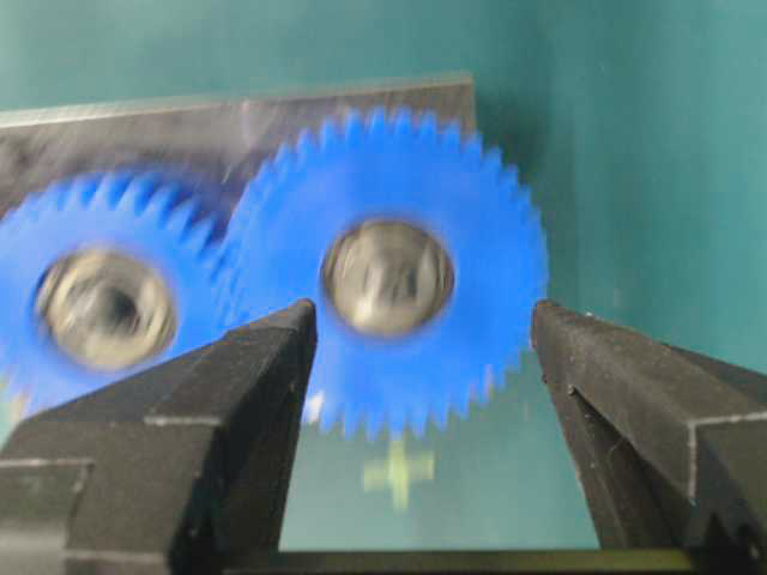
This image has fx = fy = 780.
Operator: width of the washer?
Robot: 1.3 inches
